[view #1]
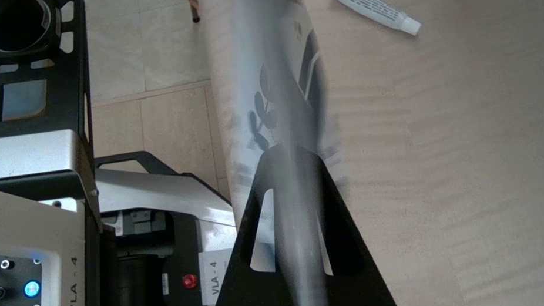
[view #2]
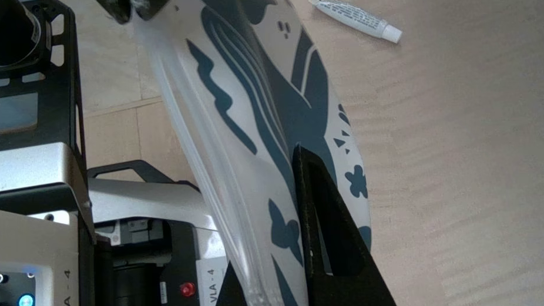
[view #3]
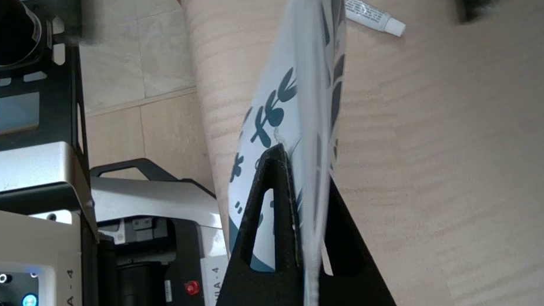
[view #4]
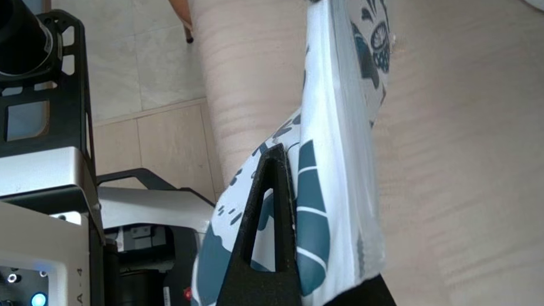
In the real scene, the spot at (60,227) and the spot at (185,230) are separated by 44.7cm, point to point.
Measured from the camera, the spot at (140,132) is 129.7cm away.
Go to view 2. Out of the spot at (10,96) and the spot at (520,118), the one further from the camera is the spot at (10,96).
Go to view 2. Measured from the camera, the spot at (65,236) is 41.6cm away.
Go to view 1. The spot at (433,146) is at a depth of 26.5cm.
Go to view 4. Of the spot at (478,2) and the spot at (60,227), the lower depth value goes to the spot at (478,2).
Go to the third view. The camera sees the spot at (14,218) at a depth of 33.1cm.
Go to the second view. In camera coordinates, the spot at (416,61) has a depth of 29.2cm.
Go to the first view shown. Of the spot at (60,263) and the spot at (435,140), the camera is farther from the spot at (60,263).
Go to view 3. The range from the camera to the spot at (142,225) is 85.7cm.
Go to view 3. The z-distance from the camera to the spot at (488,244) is 23.3cm.
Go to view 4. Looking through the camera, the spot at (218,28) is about 34.5cm away.
